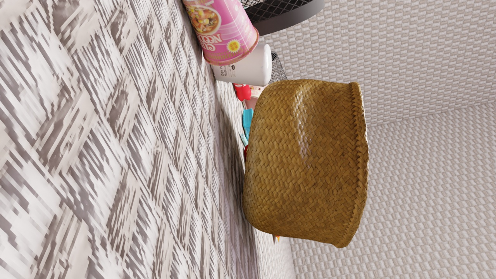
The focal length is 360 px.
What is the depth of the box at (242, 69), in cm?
68.4
